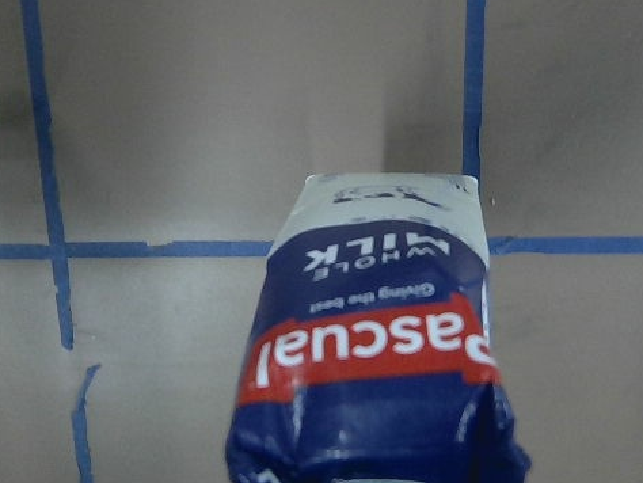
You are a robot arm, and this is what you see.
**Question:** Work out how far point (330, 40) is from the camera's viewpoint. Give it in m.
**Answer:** 0.342m

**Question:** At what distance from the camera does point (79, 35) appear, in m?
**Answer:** 0.349m

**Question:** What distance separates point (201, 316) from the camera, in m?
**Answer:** 0.385m

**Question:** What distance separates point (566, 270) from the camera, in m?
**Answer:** 0.365m

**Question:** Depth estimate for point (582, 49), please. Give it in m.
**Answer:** 0.336m

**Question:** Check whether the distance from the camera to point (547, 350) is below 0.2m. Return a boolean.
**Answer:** false

